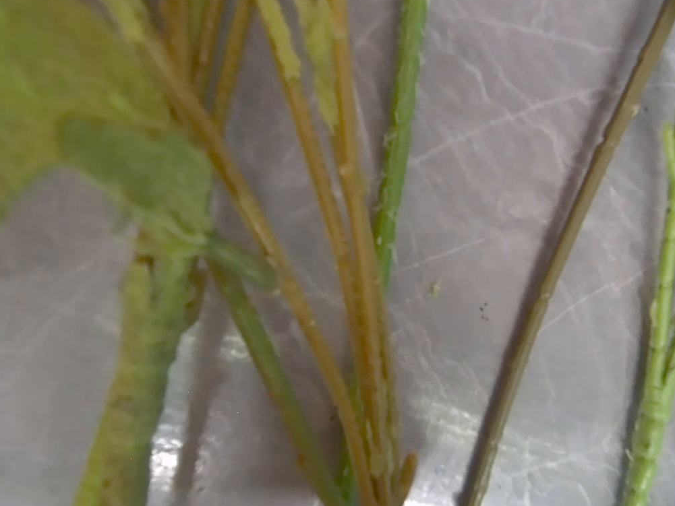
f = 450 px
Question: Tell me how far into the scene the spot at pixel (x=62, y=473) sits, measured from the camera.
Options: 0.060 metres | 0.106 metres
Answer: 0.106 metres

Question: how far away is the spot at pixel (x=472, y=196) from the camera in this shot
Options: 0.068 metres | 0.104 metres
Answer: 0.104 metres

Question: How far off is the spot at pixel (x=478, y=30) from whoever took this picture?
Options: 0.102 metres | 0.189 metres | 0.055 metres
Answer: 0.102 metres

